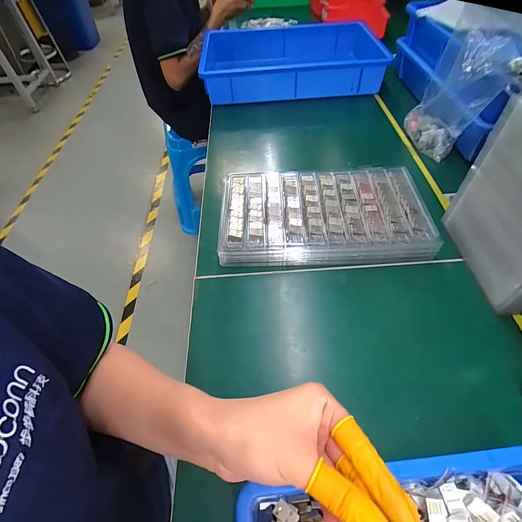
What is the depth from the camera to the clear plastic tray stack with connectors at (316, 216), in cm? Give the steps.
Edge pixels: (218, 234), (436, 226)
Physical size across the line of sight ≈ 32.7 cm
Apparent size = √((436 - 218)² + (234 - 226)²) = 218 px
Focal length ≈ 310 px
Distance from the camera = focal length × physical size / apparent size = 310 × 32.7 / 218 = 46.5 cm
